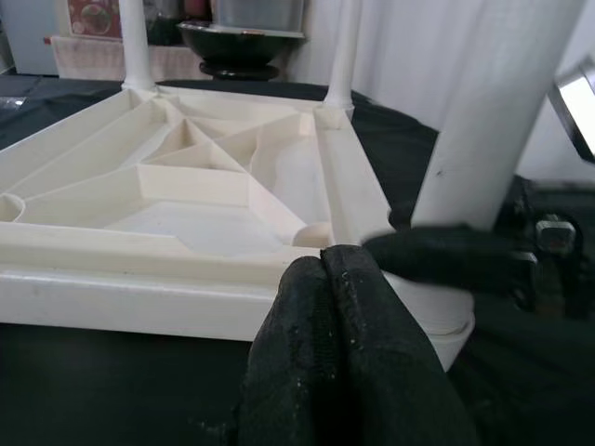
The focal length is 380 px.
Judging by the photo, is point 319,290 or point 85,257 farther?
point 85,257

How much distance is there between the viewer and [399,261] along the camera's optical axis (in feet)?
0.482

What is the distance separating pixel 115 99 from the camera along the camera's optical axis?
450 millimetres

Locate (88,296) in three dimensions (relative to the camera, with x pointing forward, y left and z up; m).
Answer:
(0.177, 0.100, -0.028)

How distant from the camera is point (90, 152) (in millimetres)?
318

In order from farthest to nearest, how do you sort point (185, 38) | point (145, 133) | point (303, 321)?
point (185, 38) > point (145, 133) > point (303, 321)

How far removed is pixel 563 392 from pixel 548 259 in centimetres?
11.7

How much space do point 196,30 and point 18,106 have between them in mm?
536

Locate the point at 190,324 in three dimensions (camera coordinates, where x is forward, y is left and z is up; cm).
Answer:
(18.7, 5.5, -4.3)

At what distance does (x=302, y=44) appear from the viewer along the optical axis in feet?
3.369

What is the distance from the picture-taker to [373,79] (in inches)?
30.44

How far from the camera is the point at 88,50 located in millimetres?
1033

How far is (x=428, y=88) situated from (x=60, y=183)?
0.578 m

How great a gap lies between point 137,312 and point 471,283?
14.8 centimetres

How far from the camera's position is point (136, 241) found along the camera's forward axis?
0.185 metres

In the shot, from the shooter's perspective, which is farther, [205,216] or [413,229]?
[205,216]

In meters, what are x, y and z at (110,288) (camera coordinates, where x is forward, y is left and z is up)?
(0.176, 0.089, -0.024)

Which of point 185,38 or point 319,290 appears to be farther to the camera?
point 185,38

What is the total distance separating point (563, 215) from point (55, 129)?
1.139 ft

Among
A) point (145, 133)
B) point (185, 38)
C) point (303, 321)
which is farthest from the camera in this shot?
point (185, 38)

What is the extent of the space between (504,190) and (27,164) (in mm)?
292

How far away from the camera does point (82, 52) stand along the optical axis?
3.384ft

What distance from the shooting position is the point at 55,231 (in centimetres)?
18.6
